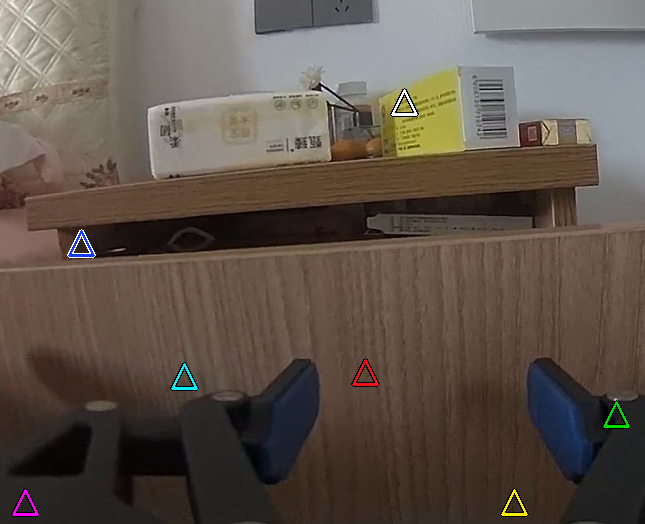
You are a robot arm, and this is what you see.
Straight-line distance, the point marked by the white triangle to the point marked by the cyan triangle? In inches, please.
11.4 inches
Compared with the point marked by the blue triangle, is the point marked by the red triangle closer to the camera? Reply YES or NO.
YES
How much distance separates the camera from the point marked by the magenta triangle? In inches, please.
2.5 inches
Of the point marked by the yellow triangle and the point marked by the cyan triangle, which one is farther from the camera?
the point marked by the cyan triangle
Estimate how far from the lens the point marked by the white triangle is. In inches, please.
16.5 inches
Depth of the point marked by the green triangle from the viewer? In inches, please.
3.3 inches
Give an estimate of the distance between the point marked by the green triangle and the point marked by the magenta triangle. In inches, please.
3.5 inches
